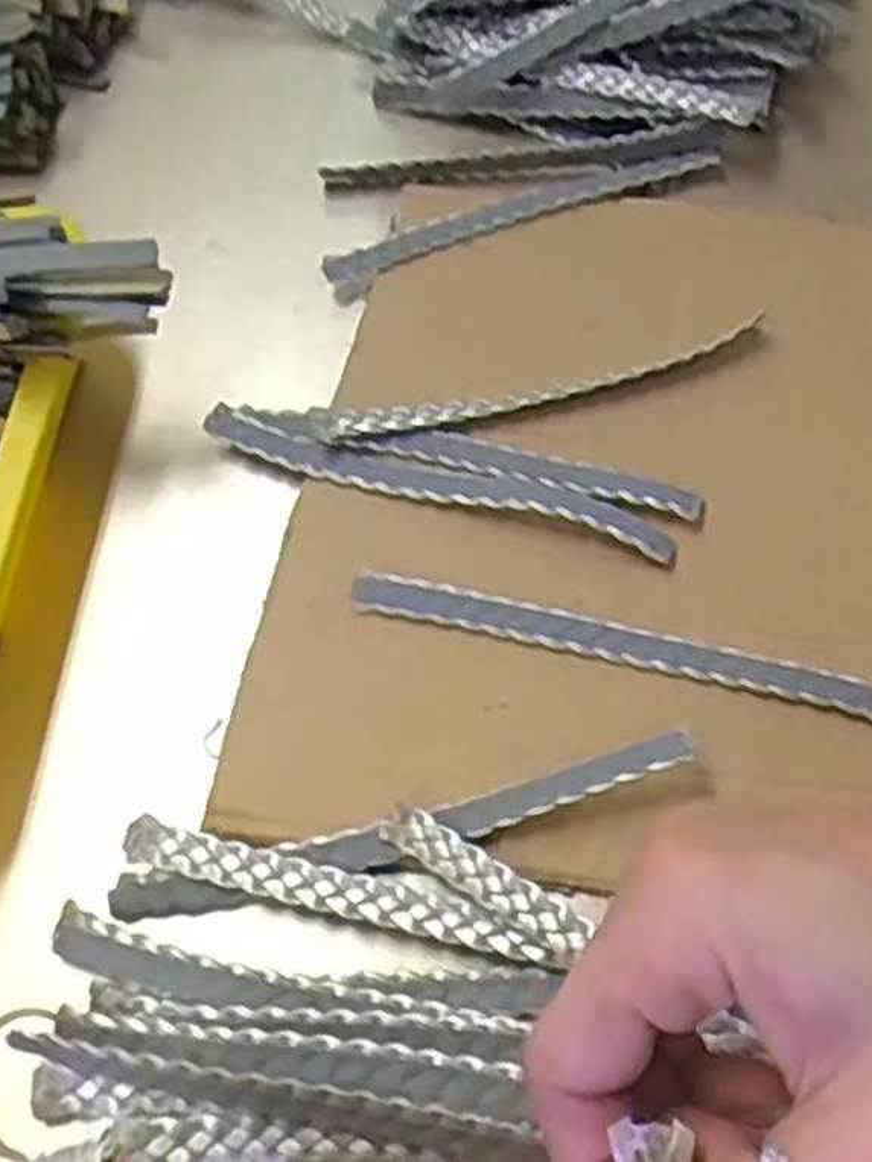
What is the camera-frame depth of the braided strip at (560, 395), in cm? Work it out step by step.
Edges: (314, 430), (757, 328)
Actual size parallel to the image plane ≈ 16.5 cm
Apparent size = √((757 - 314)² + (430 - 328)²) = 455 px
Focal length ≈ 1140 px
Distance = focal length × actual size / apparent size = 1140 × 16.5 / 455 = 41.3 cm
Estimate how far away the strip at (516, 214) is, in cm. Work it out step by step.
Edges: (325, 278), (712, 153)
Actual size parallel to the image plane ≈ 17.0 cm
Apparent size = √((712 - 325)² + (278 - 153)²) = 407 px
Distance = focal length × actual size / apparent size = 1140 × 17.0 / 407 = 47.6 cm
